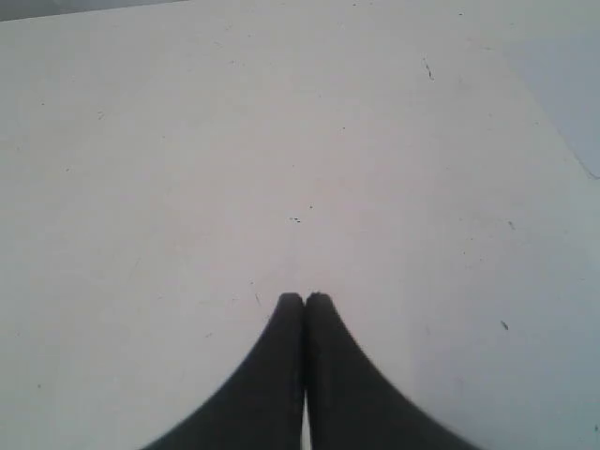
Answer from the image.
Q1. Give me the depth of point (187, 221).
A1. 342 mm or so.

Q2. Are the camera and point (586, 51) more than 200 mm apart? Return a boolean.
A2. True

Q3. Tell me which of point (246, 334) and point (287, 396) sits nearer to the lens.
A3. That's point (287, 396).

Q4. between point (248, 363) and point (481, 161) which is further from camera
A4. Farther: point (481, 161)

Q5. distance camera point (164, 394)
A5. Around 251 mm.

